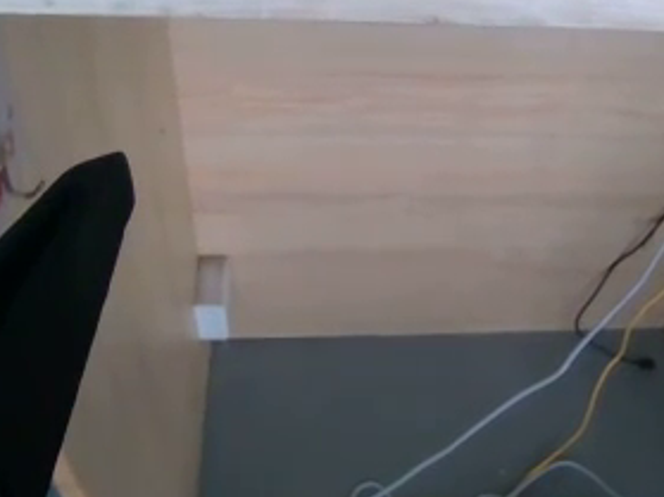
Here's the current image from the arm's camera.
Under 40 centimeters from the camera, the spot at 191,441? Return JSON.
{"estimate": false}

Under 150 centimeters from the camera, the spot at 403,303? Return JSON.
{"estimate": true}

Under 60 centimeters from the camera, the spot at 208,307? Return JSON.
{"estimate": false}

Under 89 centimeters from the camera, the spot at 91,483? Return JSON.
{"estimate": true}

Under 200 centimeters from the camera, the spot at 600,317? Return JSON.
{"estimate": true}

